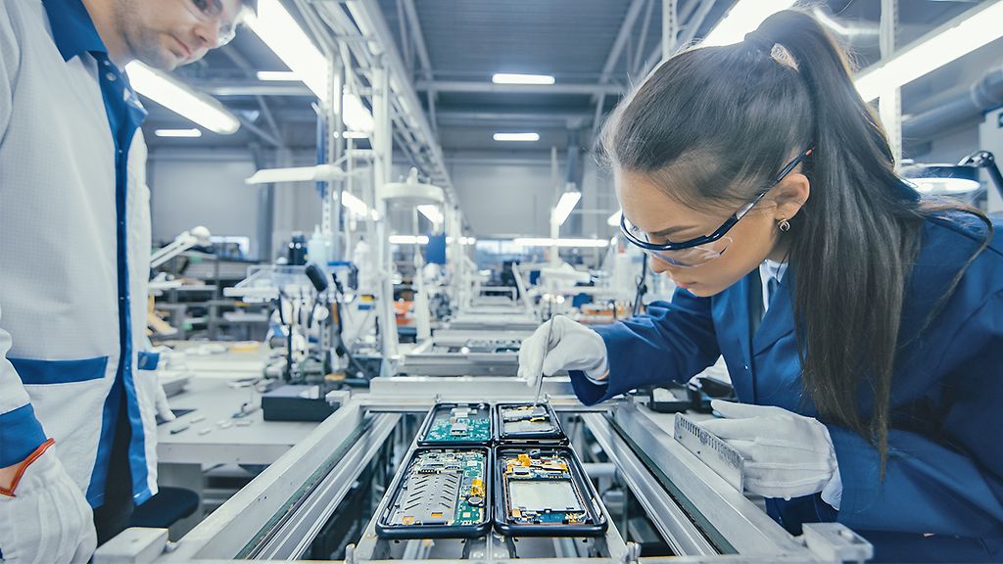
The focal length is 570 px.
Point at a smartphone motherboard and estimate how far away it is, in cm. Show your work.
Position in the image: (441, 495)
Edge pixels: (378, 532), (489, 467)
Apparent size = √((489 − 378)² + (532 − 467)²) = 129 px
Physical size ≈ 10.1 cm
Distance from the camera = focal length × physical size ÷ apparent size = 570 × 10.1 ÷ 129 = 44.6 cm
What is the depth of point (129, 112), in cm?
66.3
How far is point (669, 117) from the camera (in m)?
0.444
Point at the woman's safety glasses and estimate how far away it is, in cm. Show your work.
Position in the image: (702, 243)
Edge pixels: (652, 255), (812, 149)
Apparent size = √((812 − 652)² + (255 − 149)²) = 192 px
Physical size ≈ 16.6 cm
Distance from the camera = focal length × physical size ÷ apparent size = 570 × 16.6 ÷ 192 = 49.3 cm
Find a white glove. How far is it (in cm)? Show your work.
Position in the image: (777, 448)
Edge pixels: (711, 405), (831, 480)
Apparent size = √((831 − 711)² + (480 − 405)²) = 142 px
Physical size ≈ 10.7 cm
Distance from the camera = focal length × physical size ÷ apparent size = 570 × 10.7 ÷ 142 = 43.0 cm
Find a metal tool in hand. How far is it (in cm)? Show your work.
Position in the image: (543, 360)
Edge pixels: (535, 405), (554, 315)
Apparent size = √((554 − 535)² + (405 − 315)²) = 92 px
Physical size ≈ 10.4 cm
Distance from the camera = focal length × physical size ÷ apparent size = 570 × 10.4 ÷ 92 = 64.4 cm
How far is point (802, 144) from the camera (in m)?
0.452
